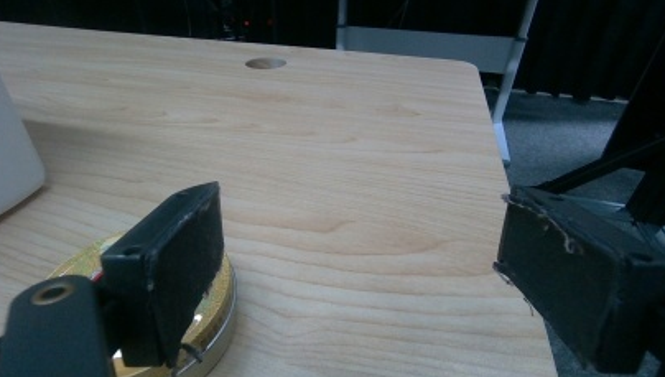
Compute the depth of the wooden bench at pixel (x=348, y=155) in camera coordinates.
Its depth is about 259mm.

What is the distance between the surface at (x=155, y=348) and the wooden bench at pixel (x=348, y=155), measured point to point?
I'd say 206mm.

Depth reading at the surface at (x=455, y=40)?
Maybe 1375mm.

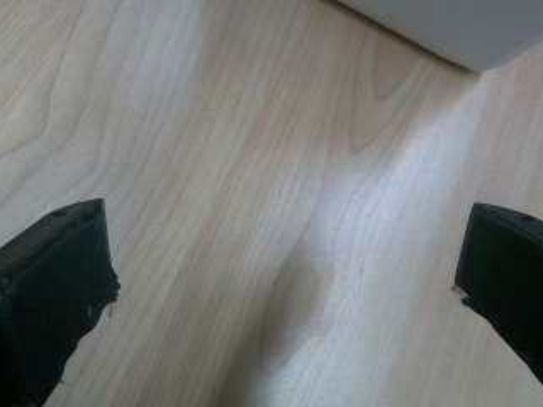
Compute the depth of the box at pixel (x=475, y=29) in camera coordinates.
Its depth is about 151mm.

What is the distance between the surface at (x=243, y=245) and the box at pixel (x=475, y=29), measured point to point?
I'd say 126mm.

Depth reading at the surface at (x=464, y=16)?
Maybe 148mm.

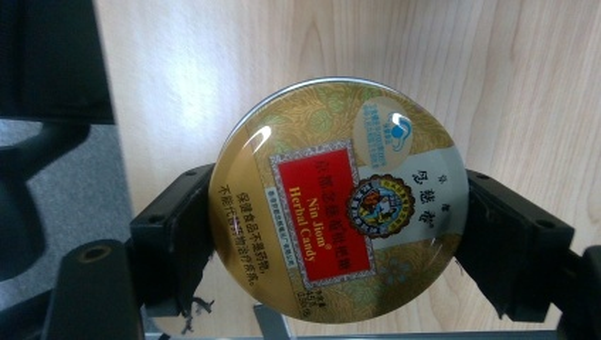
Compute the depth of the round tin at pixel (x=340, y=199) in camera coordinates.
Its depth is about 78mm.

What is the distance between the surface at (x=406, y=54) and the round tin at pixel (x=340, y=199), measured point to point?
I'd say 153mm.

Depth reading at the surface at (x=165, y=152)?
Maybe 209mm.

